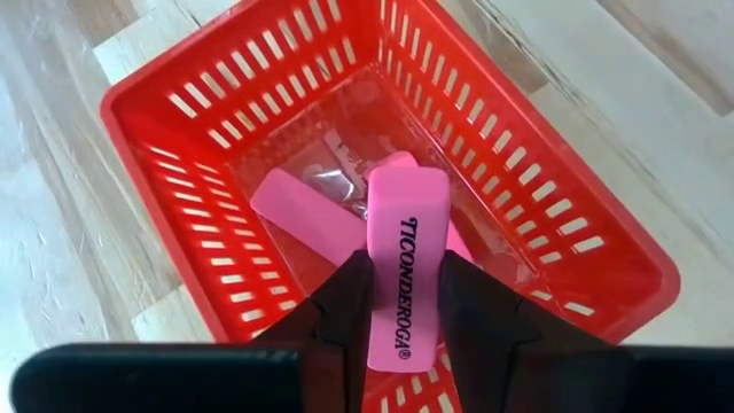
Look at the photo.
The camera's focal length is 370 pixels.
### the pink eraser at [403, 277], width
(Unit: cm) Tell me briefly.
Roughly 1.7 cm.

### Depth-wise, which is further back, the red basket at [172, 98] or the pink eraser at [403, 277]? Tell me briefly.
The red basket.

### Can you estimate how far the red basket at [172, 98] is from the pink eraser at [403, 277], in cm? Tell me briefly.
approx 11.2 cm

